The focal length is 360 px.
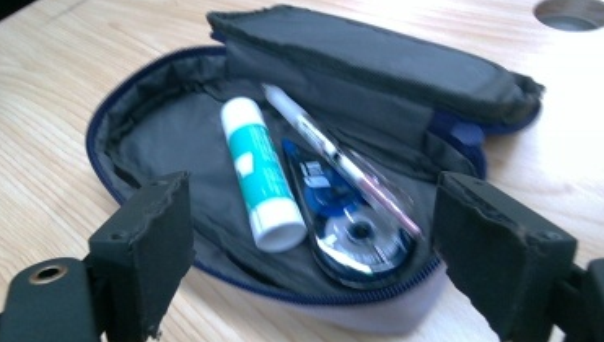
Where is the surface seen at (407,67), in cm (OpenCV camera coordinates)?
(5.7, -5.6, 19.4)

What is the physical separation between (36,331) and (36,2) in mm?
549

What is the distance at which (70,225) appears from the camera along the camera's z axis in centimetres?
21.6

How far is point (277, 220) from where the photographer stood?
0.163 metres

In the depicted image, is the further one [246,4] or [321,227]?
[246,4]

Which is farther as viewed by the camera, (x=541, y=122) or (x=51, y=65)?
(x=51, y=65)

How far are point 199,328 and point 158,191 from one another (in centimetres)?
11.1

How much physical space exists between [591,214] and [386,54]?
133 mm

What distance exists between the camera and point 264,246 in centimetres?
17.0

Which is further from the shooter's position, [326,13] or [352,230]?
[326,13]

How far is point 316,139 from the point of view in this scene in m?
0.207

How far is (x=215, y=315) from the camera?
0.561 ft

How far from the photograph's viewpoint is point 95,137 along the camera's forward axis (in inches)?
7.99

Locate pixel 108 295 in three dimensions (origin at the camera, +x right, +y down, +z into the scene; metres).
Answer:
(-0.036, 0.023, 0.064)

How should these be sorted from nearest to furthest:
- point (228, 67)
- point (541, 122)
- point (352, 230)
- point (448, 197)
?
1. point (448, 197)
2. point (352, 230)
3. point (541, 122)
4. point (228, 67)

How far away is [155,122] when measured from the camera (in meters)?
0.239

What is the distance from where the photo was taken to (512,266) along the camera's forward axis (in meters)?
0.071

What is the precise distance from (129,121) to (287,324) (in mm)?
167

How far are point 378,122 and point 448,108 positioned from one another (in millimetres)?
40

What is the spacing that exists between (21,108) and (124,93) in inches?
6.05

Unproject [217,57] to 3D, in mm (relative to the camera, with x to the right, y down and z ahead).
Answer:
(-61, -81, 251)

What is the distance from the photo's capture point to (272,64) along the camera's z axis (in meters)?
0.230

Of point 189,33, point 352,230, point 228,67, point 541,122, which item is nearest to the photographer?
point 352,230
